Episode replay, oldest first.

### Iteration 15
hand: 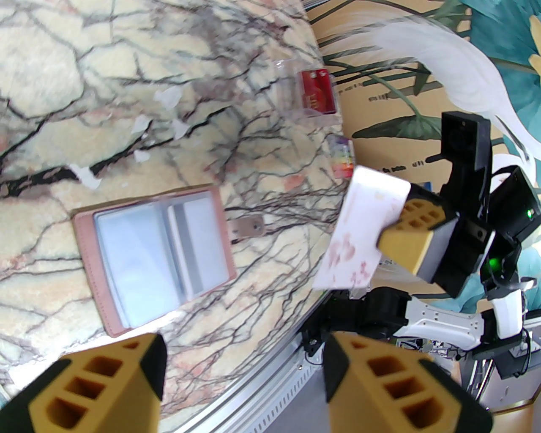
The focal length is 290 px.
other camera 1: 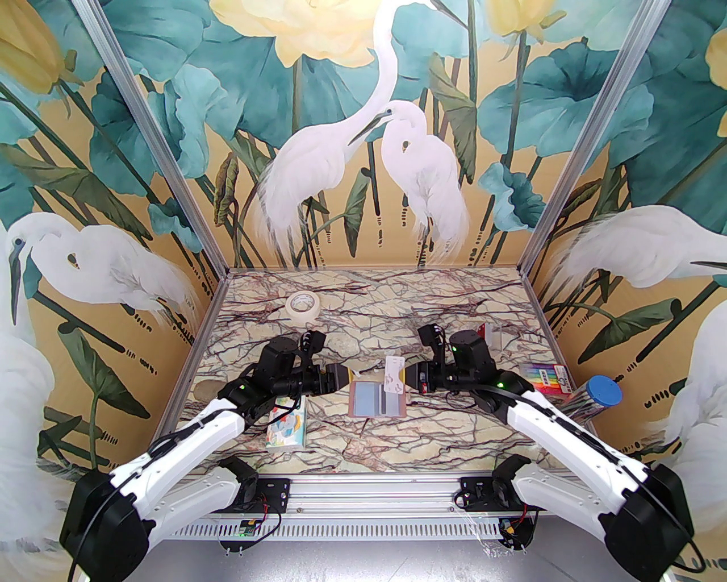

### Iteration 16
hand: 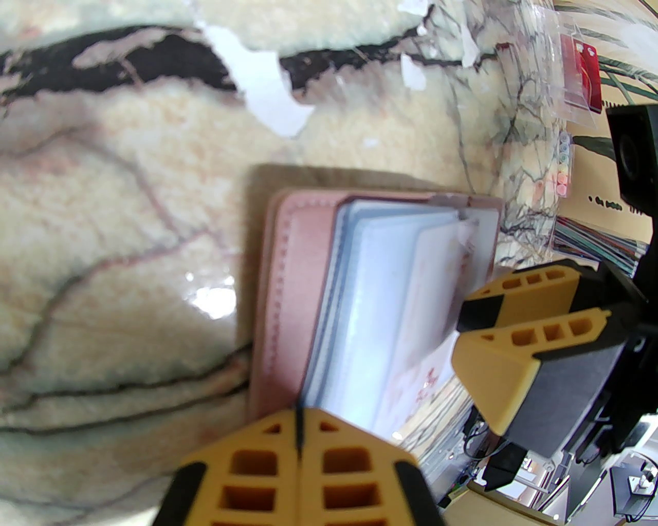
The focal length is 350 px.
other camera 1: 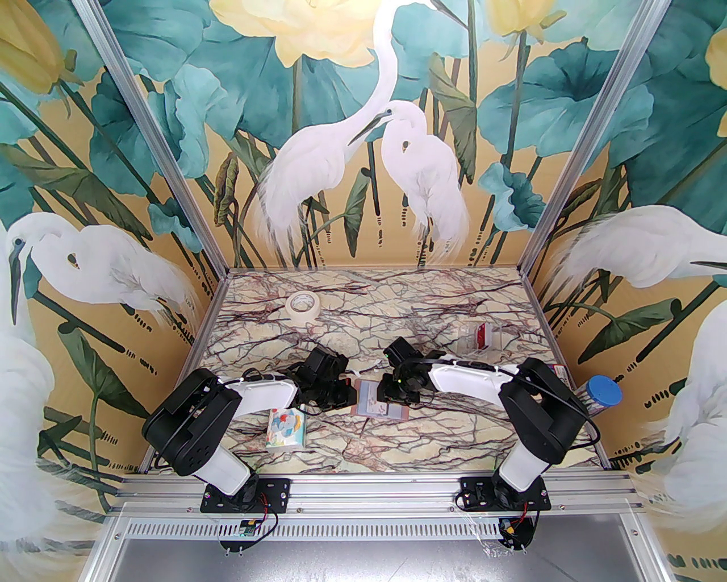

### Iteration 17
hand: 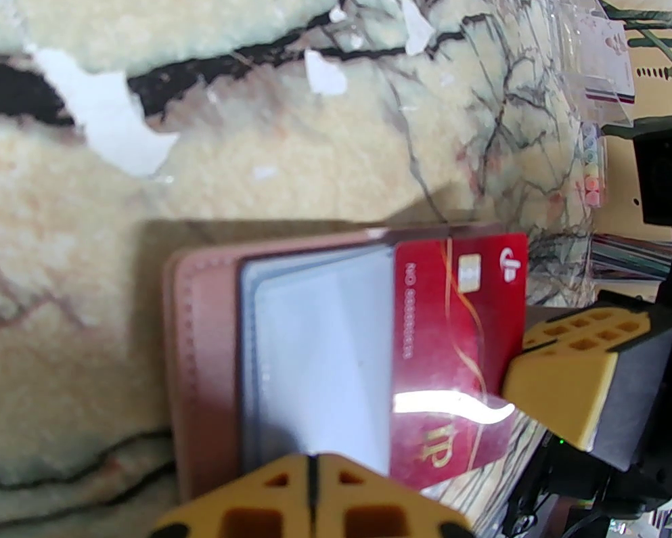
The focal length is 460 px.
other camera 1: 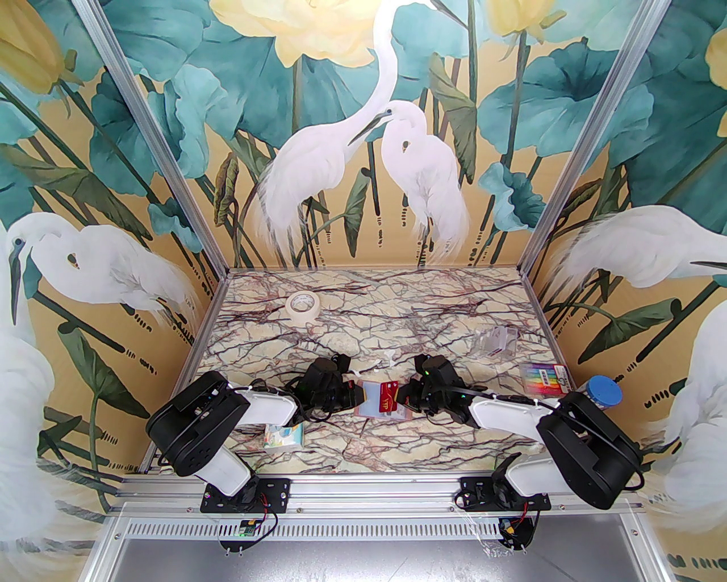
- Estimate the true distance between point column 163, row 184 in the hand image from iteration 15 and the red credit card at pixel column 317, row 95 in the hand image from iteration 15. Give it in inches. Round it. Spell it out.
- Thirteen inches
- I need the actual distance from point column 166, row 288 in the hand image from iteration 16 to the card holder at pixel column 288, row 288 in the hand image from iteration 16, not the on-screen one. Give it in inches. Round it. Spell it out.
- One inch
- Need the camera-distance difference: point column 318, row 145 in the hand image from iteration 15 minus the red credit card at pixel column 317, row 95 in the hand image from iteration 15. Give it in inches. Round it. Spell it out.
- Three inches
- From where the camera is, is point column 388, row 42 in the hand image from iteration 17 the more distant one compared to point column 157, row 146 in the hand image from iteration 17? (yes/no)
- Yes
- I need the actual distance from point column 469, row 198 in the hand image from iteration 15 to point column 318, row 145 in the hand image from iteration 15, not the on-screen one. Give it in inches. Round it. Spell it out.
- Fifteen inches
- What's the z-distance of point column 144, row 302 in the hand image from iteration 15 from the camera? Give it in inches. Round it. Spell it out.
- Eight inches
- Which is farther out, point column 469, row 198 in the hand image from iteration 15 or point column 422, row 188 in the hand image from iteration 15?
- Point column 422, row 188 in the hand image from iteration 15
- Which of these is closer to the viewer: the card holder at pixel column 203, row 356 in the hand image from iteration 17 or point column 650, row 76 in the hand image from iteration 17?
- The card holder at pixel column 203, row 356 in the hand image from iteration 17
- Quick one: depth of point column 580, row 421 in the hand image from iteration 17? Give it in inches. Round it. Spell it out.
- Five inches
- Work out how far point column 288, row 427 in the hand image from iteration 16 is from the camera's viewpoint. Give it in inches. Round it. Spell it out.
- Three inches
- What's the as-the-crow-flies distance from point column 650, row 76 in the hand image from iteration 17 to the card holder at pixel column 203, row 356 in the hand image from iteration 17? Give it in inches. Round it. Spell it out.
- Twenty-seven inches
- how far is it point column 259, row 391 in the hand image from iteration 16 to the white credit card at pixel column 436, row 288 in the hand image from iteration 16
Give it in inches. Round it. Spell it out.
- Three inches
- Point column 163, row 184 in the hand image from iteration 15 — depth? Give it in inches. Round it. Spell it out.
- Ten inches
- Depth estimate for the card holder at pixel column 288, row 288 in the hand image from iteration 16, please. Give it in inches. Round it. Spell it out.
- Three inches
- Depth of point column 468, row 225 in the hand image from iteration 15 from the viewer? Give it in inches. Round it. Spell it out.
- Seven inches
